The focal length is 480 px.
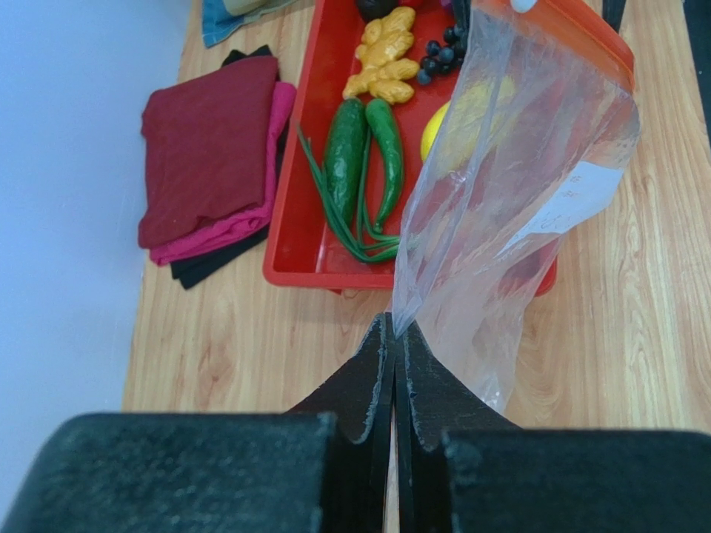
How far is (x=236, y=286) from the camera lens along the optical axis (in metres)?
0.624

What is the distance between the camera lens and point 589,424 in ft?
1.310

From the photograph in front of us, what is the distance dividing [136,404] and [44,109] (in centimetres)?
37.9

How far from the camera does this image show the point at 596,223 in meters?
0.444

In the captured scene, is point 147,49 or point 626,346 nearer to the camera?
point 626,346

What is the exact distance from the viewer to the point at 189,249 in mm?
636

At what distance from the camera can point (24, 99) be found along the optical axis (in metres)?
0.589

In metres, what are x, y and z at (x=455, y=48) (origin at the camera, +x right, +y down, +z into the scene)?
(0.112, -0.244, 0.530)

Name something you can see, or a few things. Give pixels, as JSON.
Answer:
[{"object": "zip-top bag", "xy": [498, 178]}]

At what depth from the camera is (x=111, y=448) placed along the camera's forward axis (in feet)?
0.109

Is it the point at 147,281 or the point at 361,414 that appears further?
the point at 147,281

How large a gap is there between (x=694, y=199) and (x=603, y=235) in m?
0.083

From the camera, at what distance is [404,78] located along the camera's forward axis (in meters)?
0.571

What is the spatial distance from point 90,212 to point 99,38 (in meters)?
0.241

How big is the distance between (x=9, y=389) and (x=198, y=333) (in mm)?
196

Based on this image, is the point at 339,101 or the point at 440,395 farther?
the point at 339,101

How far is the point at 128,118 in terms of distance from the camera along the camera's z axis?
710 millimetres

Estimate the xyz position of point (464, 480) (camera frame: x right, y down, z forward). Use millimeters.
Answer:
(7, 15, 32)
